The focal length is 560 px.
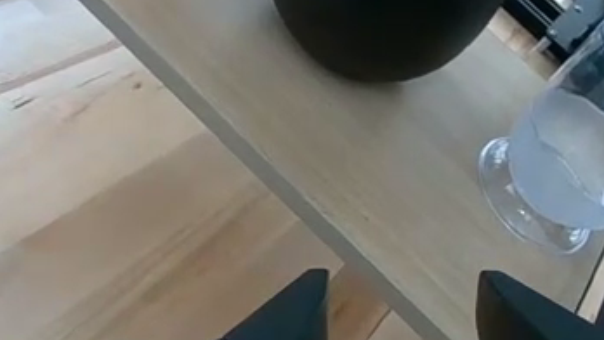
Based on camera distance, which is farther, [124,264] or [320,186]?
[124,264]

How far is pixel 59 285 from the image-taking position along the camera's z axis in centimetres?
31.4

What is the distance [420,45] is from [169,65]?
102 mm

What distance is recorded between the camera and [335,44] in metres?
0.24

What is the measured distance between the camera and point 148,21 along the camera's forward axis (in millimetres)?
239

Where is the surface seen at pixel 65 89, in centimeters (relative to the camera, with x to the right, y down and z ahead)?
(-15.4, -5.2, 38.9)

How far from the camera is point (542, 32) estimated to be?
68.1cm

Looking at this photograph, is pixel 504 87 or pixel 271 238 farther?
pixel 271 238

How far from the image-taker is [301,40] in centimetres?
25.5

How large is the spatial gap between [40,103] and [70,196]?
0.07 m

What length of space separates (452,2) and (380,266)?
0.342ft

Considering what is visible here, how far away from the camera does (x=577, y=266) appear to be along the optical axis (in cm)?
24.9

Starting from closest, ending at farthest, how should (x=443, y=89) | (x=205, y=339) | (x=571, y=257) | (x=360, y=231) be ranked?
(x=360, y=231), (x=571, y=257), (x=443, y=89), (x=205, y=339)

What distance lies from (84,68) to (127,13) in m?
0.18

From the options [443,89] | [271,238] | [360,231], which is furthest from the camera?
[271,238]

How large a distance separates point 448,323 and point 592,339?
0.463 ft

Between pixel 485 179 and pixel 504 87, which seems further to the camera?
pixel 504 87

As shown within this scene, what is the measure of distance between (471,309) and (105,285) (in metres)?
0.21

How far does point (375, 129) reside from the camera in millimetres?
252

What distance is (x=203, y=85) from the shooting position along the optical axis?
23.0cm

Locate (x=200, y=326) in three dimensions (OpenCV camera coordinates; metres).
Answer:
(-0.058, 0.091, 0.328)

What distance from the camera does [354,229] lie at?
0.705 ft

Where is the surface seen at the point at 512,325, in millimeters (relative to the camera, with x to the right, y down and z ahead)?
(32, 23, 81)
